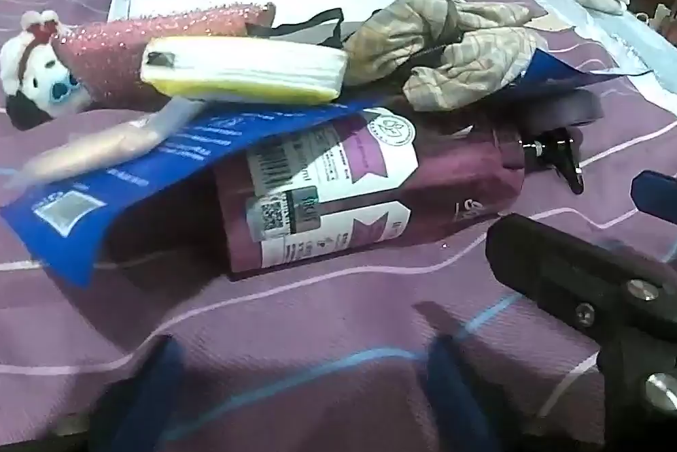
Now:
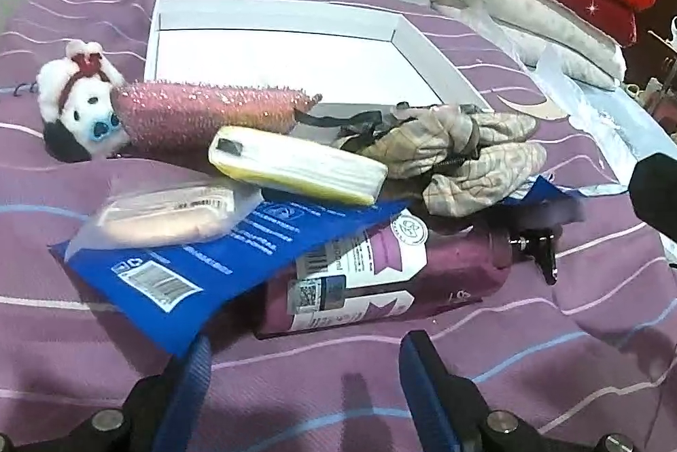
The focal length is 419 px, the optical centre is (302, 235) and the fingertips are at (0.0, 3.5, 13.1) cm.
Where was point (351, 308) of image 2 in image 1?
[331, 228]
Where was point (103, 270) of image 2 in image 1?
[27, 212]
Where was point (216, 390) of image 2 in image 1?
[178, 350]
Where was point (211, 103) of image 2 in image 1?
[154, 33]
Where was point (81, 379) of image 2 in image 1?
[36, 344]
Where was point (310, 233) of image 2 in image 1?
[256, 134]
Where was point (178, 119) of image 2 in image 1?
[125, 57]
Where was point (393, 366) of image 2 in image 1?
[387, 305]
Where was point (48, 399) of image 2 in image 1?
[5, 370]
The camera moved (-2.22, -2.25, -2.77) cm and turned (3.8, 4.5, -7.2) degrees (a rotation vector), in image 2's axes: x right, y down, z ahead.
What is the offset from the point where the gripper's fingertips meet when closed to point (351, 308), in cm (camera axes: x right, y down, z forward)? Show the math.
Match in image 1: (331, 228)
Lens distortion: small
Without the rotation = (331, 228) rotated by (-3.8, -4.5, 7.2) degrees = (297, 257)
Disparity in x = 297 - 351 = -54 px
Pixels from centre = 297 - 302 = -5 px
Depth = (focal length × move right - pixels from centre × move ahead) / disparity = (419 × (-2.22) - (-5) × (-2.77)) / (-54) = (-930.18 - 13.85) / (-54) = -944.03 / (-54) = 17.5 cm
Right of the camera = (x - centre x) × depth / focal length = (351 - 302) × 17.5 / 419 = 2.0 cm
Down from the camera = (y - centre y) × depth / focal length = (308 - 235) × 17.5 / 419 = 3.0 cm
From the fingertips = (right, down, depth) - fingertips = (2.0, 3.0, 17.5) - (0.0, 3.5, 13.1) = (2.0, -0.5, 4.4) cm
Would the fingertips close on that exact spot? no
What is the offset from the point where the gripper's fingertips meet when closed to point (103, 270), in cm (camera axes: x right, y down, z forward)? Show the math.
Match in image 1: (27, 212)
Lens distortion: too large to triangulate
Depth ≈ 12.0 cm
Right of the camera ≈ -6.2 cm
Down from the camera ≈ 1.1 cm
From the fingertips = (right, down, depth) - fingertips = (-6.2, 1.1, 12.0) - (0.0, 3.5, 13.1) = (-6.2, -2.4, -1.1) cm
Would the fingertips close on that exact spot? no
